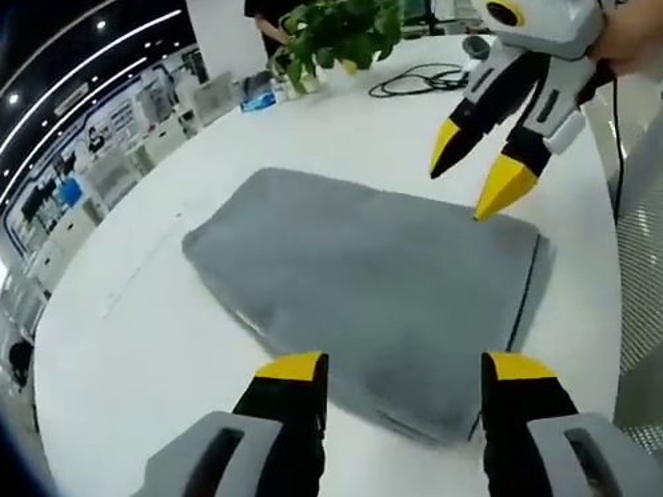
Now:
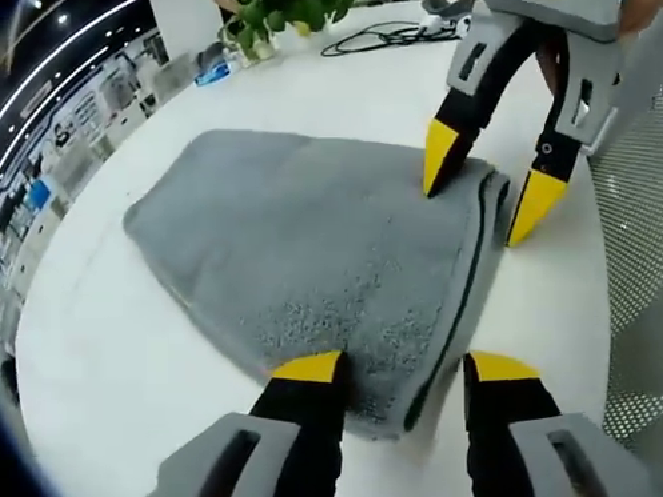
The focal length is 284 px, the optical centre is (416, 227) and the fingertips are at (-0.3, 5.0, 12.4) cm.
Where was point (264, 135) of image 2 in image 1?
[325, 180]
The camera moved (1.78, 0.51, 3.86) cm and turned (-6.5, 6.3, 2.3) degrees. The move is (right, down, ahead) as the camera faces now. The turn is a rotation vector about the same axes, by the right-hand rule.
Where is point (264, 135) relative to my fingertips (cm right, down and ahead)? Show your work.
Same point in image 1: (325, 180)
Lens distortion: too large to triangulate
Depth by eye ≈ 25.0 cm
Right of the camera ≈ -15.6 cm
Down from the camera ≈ -9.4 cm
Offset = (right, down, depth) - fingertips = (-15.6, -9.4, 25.0) - (-0.3, 5.0, 12.4) = (-15.3, -14.4, 12.6) cm
Between the fingers? no
